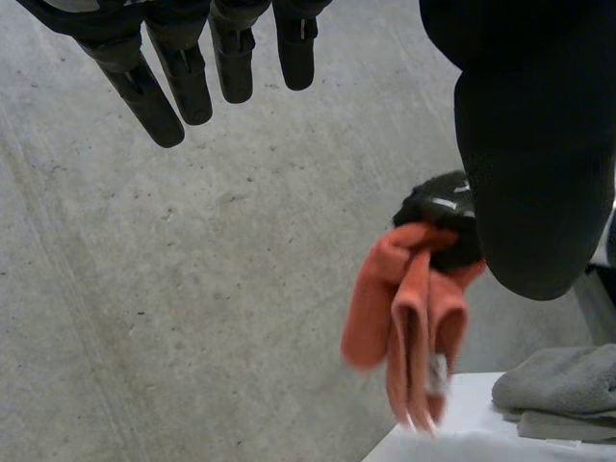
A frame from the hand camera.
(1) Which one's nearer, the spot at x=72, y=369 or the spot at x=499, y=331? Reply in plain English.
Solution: It's the spot at x=72, y=369.
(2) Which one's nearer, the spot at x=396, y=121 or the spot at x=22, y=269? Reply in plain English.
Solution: It's the spot at x=22, y=269.
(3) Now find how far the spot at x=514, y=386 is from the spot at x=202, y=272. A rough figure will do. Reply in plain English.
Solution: I'd say 569 millimeters.
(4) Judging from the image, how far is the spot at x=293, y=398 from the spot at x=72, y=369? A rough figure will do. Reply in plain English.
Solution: I get 364 millimeters.
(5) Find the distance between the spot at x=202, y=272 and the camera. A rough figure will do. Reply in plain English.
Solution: Around 672 millimeters.
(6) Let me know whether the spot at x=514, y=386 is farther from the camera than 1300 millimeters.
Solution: Nope
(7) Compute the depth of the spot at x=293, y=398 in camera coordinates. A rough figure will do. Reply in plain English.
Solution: Maybe 692 millimeters.
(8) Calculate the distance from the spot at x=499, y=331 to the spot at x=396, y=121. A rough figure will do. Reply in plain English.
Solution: Approximately 697 millimeters.
